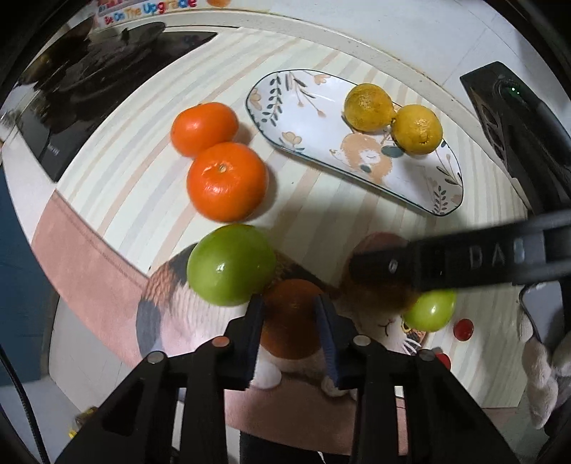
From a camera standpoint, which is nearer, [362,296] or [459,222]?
[362,296]

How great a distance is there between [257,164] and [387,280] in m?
0.117

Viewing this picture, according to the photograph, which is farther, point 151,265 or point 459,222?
point 459,222

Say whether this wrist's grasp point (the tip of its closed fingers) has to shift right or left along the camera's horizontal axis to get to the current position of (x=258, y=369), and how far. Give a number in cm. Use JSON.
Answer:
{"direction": "left", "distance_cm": 2.3}

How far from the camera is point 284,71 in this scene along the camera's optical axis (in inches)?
8.31

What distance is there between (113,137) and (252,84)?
197mm

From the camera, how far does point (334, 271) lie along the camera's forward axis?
0.607 ft

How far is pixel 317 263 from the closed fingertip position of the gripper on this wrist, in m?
0.062

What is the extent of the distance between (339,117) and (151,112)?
0.781 ft

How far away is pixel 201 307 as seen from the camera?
0.162 m

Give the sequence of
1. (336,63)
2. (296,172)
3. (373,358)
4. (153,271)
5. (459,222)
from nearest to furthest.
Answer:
(373,358)
(153,271)
(296,172)
(459,222)
(336,63)

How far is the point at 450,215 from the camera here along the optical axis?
0.225 m

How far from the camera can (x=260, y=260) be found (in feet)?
0.425

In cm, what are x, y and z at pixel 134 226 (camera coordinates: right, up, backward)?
(-14.4, 1.5, -16.9)

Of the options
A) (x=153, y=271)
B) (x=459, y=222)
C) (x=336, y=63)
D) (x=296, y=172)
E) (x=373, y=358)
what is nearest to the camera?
(x=373, y=358)

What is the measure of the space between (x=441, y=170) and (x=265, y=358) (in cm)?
29.9

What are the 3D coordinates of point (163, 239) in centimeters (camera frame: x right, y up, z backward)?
(-10.9, 0.2, -17.1)

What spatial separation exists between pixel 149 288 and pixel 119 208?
0.091m

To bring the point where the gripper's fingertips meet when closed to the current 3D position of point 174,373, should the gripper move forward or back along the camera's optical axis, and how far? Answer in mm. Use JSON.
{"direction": "back", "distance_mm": 72}

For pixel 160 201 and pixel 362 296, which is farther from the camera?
pixel 160 201

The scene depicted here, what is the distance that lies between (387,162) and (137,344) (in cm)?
31.3

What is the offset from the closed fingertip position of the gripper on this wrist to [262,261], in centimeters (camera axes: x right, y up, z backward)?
(-1.5, 2.3, 0.0)

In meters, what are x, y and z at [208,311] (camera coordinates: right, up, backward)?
(-0.063, -0.056, -0.162)

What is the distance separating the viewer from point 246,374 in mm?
63

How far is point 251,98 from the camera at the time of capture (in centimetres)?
19.1

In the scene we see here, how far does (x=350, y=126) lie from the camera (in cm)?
22.4

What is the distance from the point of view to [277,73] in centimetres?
20.8
